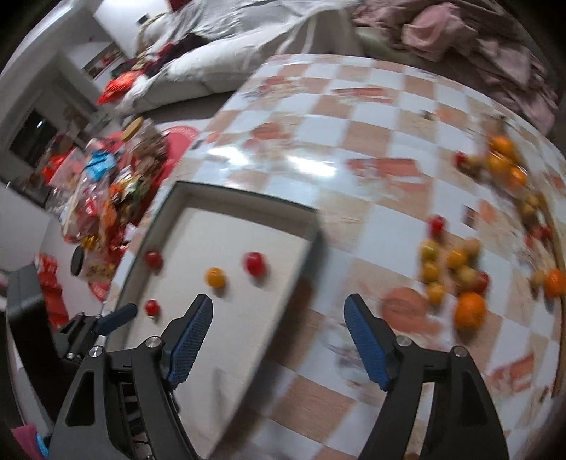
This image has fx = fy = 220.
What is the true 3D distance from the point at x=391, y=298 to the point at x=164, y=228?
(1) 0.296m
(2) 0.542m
1
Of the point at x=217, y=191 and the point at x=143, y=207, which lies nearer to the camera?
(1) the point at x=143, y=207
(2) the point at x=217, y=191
2
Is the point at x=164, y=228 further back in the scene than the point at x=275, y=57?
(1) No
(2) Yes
1
